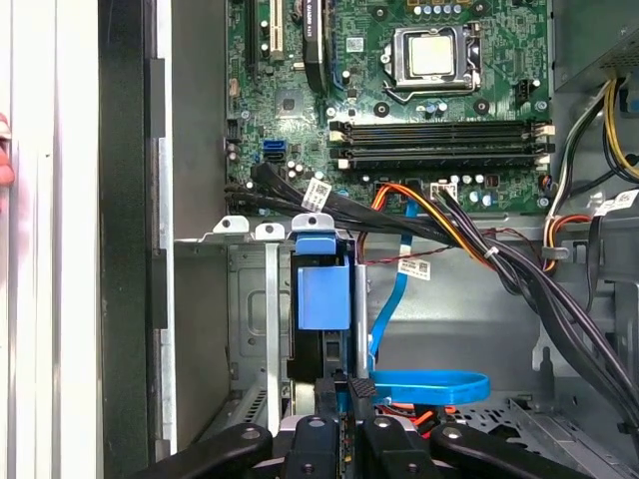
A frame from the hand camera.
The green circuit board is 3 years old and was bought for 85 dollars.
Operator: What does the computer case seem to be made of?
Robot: The computer case seems to be made of metal.
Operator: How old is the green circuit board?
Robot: The green circuit board is 3 years old.
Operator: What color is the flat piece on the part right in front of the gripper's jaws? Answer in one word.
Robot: Blue
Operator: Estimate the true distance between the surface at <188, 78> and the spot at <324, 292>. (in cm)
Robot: Around 15.7 cm.
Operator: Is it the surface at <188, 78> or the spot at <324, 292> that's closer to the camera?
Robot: Closer: the spot at <324, 292>
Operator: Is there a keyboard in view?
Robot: No, there isn't.
